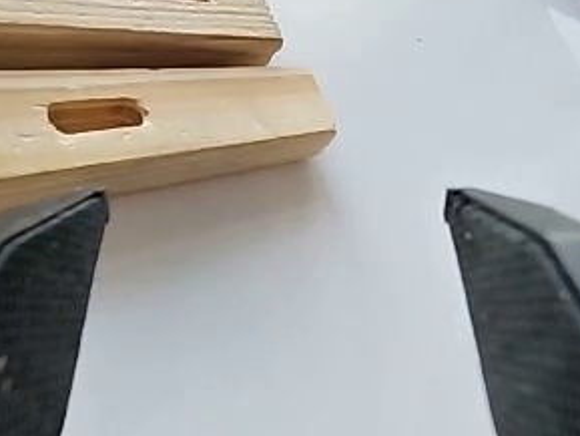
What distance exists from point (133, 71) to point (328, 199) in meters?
0.098

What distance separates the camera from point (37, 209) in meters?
0.086

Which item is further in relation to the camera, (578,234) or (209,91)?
(209,91)

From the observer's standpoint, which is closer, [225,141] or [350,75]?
[225,141]

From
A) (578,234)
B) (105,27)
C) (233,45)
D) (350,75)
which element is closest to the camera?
(578,234)

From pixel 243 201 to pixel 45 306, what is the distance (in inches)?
5.54

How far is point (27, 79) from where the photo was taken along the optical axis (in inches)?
6.35

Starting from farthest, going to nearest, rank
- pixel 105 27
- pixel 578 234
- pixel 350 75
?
pixel 350 75 → pixel 105 27 → pixel 578 234

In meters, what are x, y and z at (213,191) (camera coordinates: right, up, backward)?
(-0.027, 0.009, -0.213)

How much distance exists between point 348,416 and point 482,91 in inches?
10.36

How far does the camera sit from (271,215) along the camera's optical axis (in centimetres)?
22.5

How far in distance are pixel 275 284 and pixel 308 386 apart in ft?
0.115

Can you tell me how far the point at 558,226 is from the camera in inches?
2.98

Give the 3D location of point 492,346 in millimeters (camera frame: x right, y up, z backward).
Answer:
(28, -18, -86)

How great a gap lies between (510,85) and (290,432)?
32.8cm

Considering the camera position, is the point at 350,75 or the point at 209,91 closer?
the point at 209,91

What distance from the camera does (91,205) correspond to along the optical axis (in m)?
0.096

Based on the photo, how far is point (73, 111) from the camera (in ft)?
0.552

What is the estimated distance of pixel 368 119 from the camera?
0.296 metres

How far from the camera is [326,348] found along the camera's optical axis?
0.704ft

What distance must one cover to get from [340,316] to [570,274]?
0.162 metres

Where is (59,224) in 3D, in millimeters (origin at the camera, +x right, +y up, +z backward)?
(-32, -1, -84)

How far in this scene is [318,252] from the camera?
23.3 centimetres
